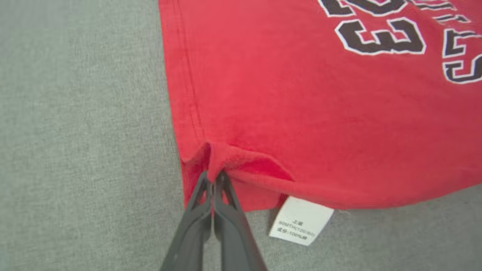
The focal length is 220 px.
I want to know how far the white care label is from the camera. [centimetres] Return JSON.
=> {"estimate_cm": 12.5}
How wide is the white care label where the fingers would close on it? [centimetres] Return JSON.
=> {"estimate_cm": 3.0}
